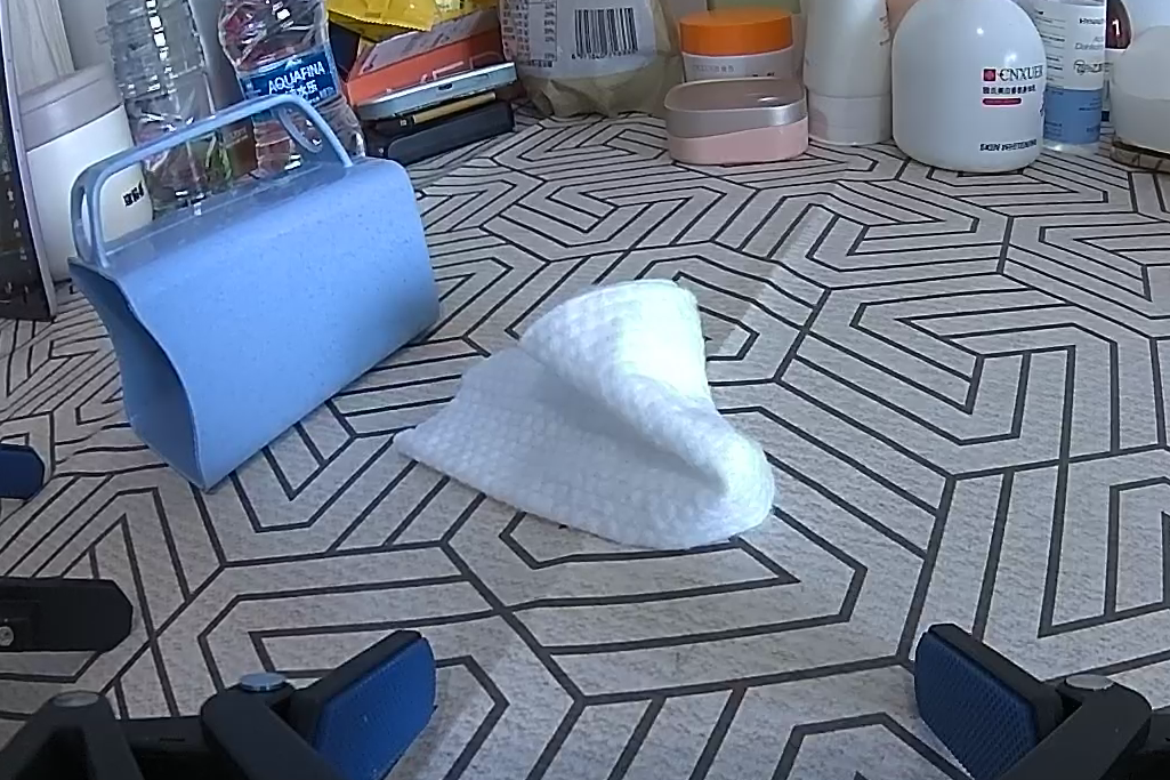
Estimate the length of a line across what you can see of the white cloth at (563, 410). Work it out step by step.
True span ≈ 5.6 cm
Endpoints: (527, 330), (623, 543)
Span in pixels = √((623 - 527)² + (543 - 330)²) = 234 px
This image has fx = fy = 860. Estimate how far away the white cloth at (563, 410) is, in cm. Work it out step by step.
Distance = focal length × true span / span in pixels = 860 × 5.6 / 234 = 20.6 cm
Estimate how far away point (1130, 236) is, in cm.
29.7
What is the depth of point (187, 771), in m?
0.08
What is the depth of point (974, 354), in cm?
24.2
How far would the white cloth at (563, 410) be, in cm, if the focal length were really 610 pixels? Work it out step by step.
Distance = focal length × true span / span in pixels = 610 × 5.6 / 234 = 14.6 cm
